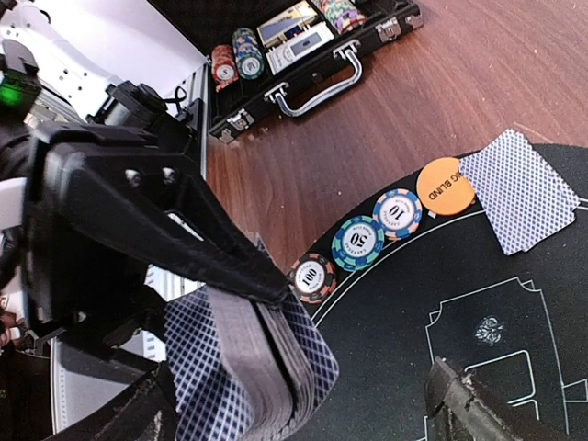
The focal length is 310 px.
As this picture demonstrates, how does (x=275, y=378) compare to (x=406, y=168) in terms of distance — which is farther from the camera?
(x=406, y=168)

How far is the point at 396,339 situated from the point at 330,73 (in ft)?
0.945

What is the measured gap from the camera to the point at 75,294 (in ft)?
0.345

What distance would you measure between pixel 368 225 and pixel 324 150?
10.3 centimetres

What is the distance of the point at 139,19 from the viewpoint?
1.416 ft

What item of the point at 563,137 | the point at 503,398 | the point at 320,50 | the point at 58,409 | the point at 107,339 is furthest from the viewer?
the point at 58,409

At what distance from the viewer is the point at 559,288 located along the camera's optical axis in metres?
0.154

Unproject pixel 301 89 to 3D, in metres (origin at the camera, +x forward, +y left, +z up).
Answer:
(0.346, -0.004, 0.151)

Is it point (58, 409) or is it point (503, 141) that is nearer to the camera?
point (503, 141)

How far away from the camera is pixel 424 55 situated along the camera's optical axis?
0.282 m

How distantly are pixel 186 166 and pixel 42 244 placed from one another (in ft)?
0.219

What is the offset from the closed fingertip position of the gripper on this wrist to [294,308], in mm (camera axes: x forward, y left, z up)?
(4, 3, 26)

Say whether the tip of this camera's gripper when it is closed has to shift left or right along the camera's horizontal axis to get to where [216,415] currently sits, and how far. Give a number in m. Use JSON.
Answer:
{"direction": "left", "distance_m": 0.027}

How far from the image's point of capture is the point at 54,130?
0.083m

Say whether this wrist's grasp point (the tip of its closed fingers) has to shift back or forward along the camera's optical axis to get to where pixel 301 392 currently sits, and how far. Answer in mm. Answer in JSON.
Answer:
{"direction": "back", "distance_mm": 18}

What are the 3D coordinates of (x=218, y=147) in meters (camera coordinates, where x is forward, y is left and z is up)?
(0.404, 0.108, 0.095)

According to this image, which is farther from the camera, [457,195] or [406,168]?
[406,168]

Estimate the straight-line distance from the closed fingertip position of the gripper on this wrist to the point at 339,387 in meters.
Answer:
0.143

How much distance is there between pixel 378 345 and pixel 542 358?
120mm

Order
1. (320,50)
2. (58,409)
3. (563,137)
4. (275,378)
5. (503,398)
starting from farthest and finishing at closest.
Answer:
(58,409) > (320,50) > (563,137) > (503,398) > (275,378)

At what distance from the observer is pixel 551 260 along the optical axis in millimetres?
163

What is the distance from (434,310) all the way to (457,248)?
0.155 ft

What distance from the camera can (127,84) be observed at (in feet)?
1.075

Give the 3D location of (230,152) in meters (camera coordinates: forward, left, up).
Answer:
(0.387, 0.087, 0.085)

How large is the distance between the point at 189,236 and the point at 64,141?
59 millimetres

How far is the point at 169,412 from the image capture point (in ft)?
0.271

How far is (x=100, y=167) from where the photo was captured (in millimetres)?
80
